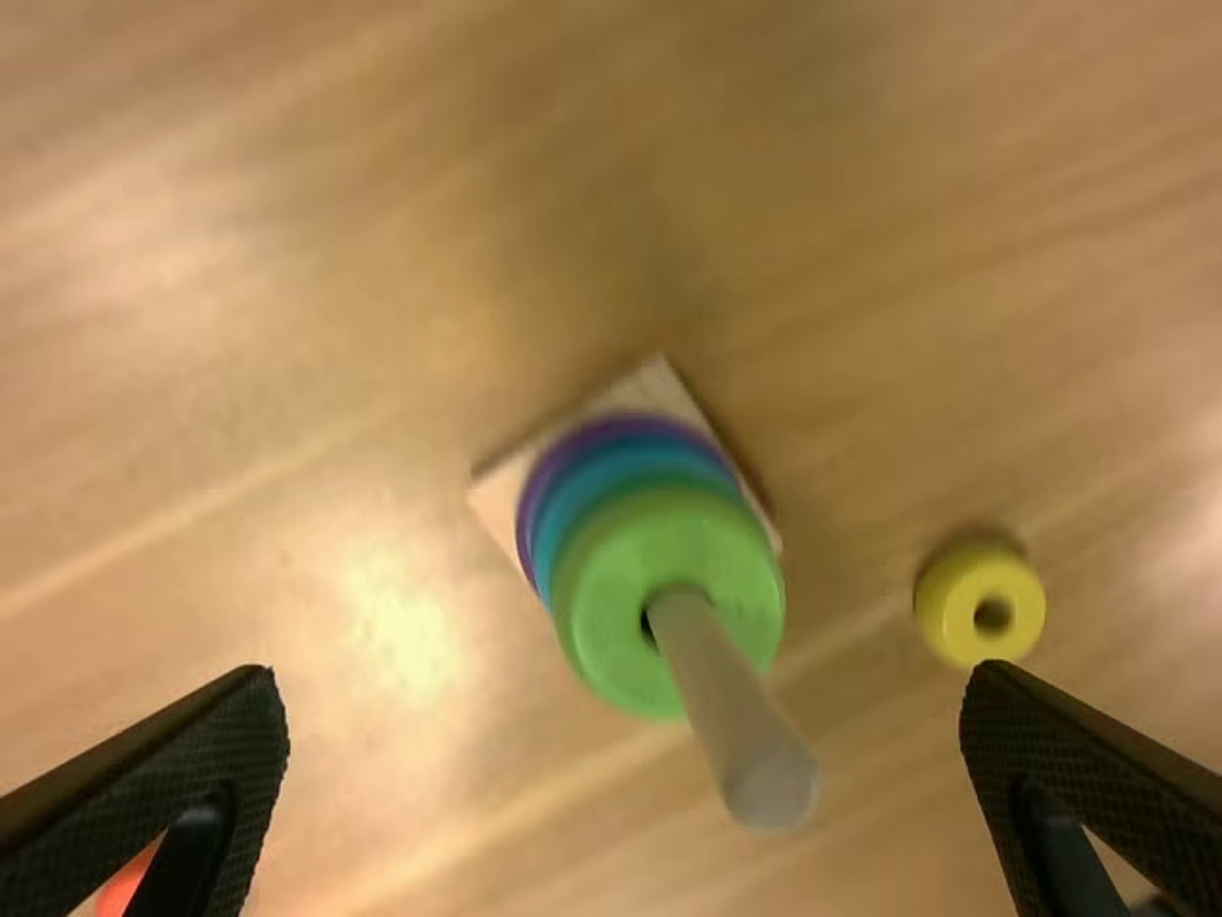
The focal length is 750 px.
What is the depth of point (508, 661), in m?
0.287
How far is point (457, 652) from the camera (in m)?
0.284
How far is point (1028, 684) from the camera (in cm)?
7.5
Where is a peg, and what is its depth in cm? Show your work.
Pixel: (730, 717)
Opposite edges: (692, 726), (765, 694)
Size in pixels = sqrt((765 - 692)^2 + (726 - 694)^2) = 80 px
Physical size: about 1.3 cm
Distance from the camera = focal length * physical size / size in pixels = 750 * 1.3 / 80 = 12.2 cm
